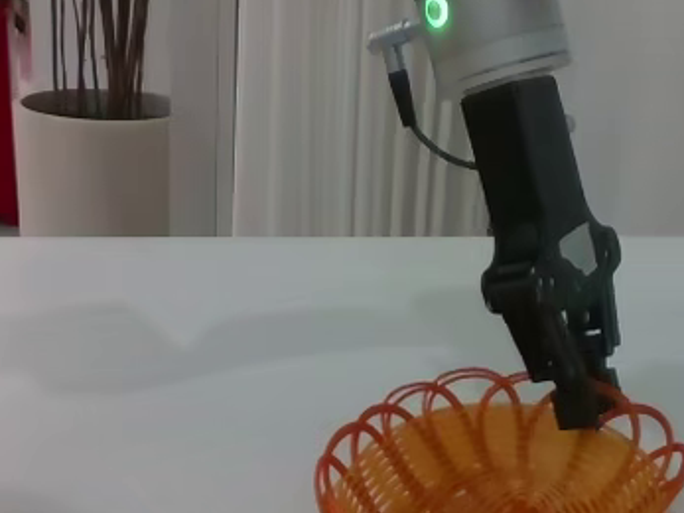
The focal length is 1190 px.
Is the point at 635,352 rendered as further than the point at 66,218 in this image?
No

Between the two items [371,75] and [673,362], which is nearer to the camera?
[673,362]

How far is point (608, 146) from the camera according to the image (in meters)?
1.333

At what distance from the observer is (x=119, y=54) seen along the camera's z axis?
252.0 cm

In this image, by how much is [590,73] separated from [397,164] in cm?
42.4

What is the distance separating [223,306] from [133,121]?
71.80 inches

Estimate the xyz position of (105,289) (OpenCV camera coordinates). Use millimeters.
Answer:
(-149, 21, 763)

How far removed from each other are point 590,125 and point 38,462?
0.989 meters

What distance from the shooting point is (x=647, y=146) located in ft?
3.994

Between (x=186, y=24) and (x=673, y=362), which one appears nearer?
(x=673, y=362)

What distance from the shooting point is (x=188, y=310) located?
72.9 cm

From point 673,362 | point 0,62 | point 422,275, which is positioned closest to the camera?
point 673,362

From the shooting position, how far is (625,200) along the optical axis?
4.199ft

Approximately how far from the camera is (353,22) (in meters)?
1.689

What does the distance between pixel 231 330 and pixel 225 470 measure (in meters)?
0.179

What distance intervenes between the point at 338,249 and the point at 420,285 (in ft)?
0.300

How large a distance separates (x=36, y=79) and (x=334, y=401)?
8.140 ft

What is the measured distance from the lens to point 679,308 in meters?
0.776

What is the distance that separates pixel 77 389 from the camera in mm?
611

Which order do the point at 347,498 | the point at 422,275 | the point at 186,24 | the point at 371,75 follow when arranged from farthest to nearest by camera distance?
the point at 186,24, the point at 371,75, the point at 422,275, the point at 347,498

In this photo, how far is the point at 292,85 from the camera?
5.695ft

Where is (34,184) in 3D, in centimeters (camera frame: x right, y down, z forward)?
(-65.3, -15.1, 259.3)

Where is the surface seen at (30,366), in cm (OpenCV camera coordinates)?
(-16.4, 5.8, 63.6)
